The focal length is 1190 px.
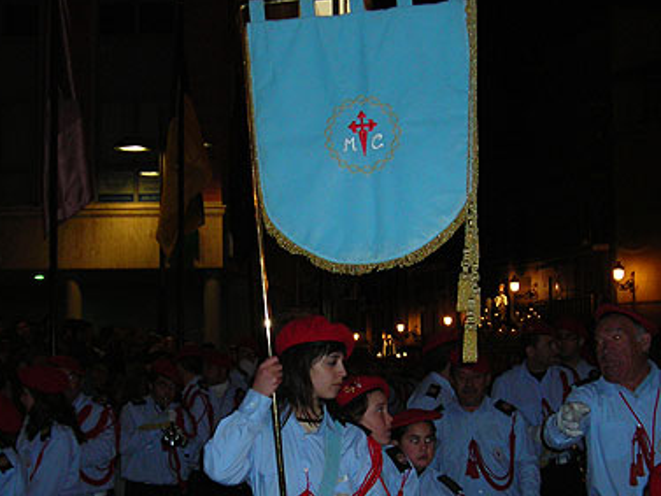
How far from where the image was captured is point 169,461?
1045 cm

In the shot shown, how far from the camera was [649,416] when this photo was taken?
640cm

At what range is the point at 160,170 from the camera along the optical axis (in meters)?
23.2

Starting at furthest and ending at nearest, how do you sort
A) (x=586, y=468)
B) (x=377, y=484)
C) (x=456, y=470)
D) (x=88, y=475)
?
(x=88, y=475)
(x=456, y=470)
(x=586, y=468)
(x=377, y=484)

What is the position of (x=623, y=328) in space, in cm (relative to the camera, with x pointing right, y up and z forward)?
(161, -44, 649)

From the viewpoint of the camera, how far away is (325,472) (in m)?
4.72

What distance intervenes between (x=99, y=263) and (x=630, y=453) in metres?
21.1

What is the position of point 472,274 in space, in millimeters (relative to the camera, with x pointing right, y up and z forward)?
(637, -118, 5309)

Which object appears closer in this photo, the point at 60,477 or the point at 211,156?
the point at 60,477

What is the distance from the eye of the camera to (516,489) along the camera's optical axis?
795 cm

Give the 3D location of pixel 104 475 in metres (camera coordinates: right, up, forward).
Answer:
(-1.82, -1.83, 9.50)

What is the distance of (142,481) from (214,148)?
16.2 m

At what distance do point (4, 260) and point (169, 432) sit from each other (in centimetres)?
1708

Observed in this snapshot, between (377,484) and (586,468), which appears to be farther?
(586,468)

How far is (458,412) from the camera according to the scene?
8.27m

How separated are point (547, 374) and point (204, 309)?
645 inches

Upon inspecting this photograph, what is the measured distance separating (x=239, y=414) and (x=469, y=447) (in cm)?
379

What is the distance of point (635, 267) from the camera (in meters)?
49.1

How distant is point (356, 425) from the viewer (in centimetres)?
514

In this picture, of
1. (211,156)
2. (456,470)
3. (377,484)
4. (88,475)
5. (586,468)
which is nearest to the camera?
(377,484)

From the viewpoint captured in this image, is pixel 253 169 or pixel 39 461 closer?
pixel 253 169

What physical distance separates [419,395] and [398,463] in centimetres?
335

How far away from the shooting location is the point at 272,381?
4.53m
